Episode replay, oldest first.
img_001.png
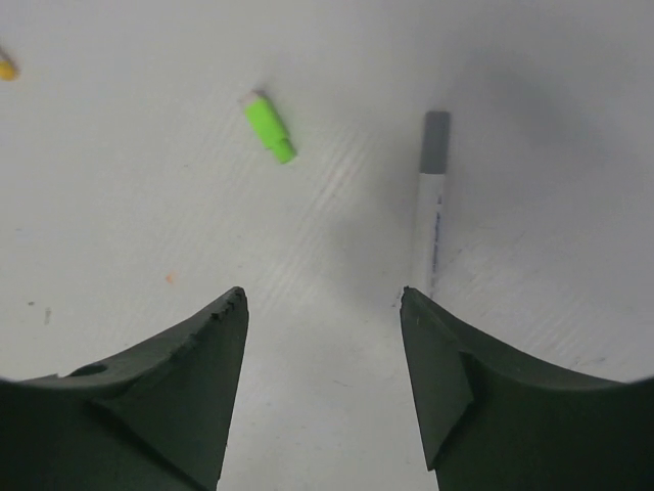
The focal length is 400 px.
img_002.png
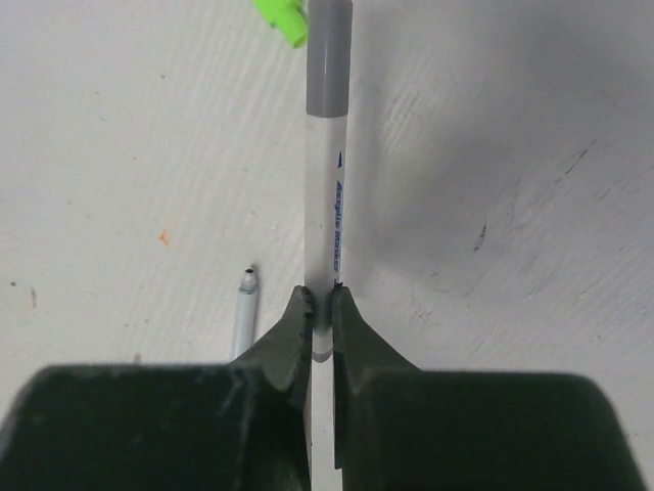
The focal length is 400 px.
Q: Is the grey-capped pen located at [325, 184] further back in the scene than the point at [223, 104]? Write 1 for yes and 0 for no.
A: 0
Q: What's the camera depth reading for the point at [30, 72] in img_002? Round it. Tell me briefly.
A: Around 8 in.
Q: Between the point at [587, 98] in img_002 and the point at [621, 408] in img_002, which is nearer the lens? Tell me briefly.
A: That's the point at [587, 98] in img_002.
